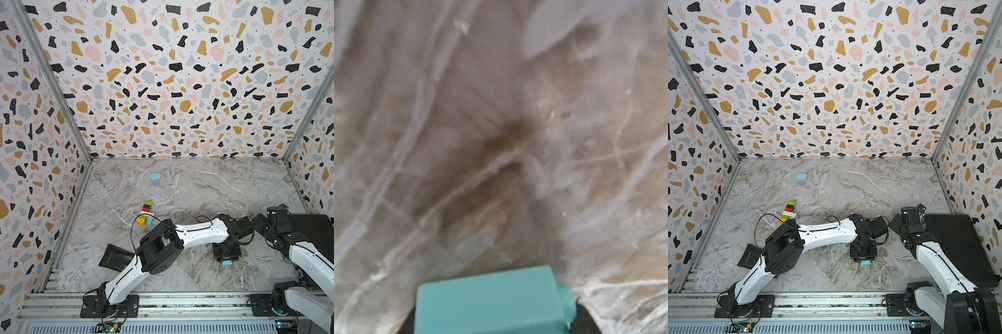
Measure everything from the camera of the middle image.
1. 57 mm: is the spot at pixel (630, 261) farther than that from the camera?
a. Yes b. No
a
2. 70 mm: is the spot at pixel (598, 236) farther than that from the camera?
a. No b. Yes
b
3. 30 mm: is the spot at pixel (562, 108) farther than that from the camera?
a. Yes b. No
a
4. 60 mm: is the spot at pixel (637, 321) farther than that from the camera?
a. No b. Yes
b
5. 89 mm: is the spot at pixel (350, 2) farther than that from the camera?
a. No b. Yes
a
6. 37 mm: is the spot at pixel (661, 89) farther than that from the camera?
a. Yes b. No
a
